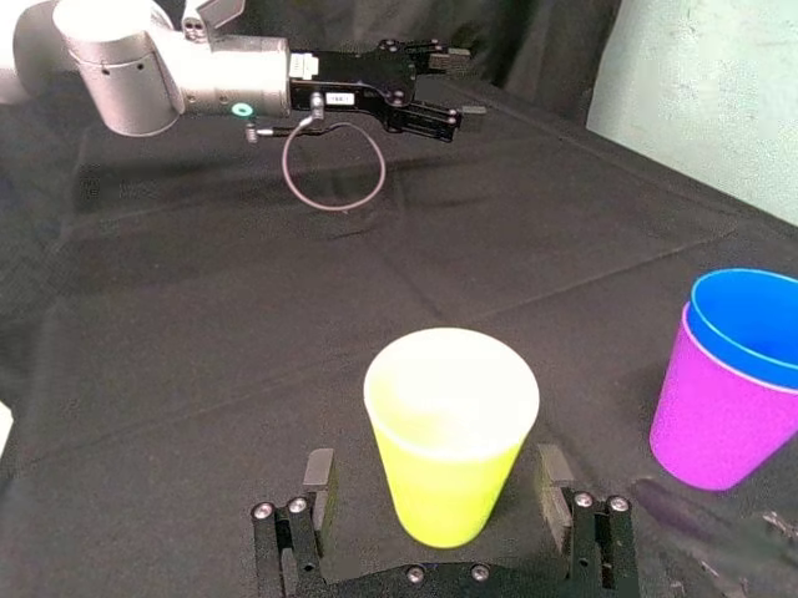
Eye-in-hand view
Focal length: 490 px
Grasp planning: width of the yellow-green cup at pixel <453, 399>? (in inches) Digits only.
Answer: 2
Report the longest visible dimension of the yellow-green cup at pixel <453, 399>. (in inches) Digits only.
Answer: 3
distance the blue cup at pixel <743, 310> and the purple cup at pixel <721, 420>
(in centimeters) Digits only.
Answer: 6
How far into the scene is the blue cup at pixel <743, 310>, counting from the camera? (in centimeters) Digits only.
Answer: 23
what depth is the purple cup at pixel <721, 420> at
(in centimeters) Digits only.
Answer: 20
